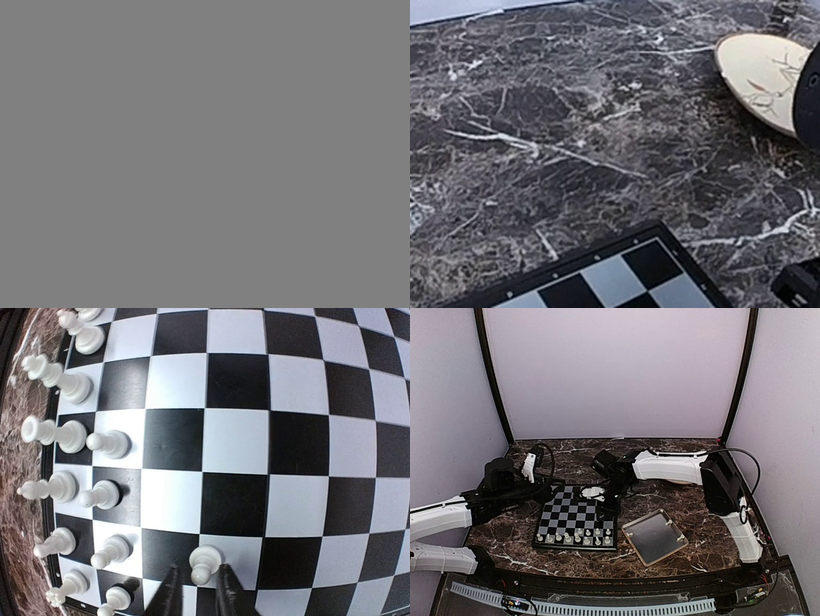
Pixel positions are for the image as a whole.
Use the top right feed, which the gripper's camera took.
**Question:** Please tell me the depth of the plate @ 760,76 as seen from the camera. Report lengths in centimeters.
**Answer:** 56 cm

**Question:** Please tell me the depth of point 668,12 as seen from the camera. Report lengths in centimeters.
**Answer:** 65 cm

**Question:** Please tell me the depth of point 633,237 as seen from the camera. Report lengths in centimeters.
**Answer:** 35 cm

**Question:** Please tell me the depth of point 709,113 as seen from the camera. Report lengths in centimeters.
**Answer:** 50 cm

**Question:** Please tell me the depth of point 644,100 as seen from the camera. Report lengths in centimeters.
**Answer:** 50 cm

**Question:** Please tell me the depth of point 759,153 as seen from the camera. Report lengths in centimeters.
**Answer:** 47 cm

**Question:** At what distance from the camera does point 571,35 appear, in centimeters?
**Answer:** 56 cm

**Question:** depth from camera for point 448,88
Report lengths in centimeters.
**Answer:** 45 cm

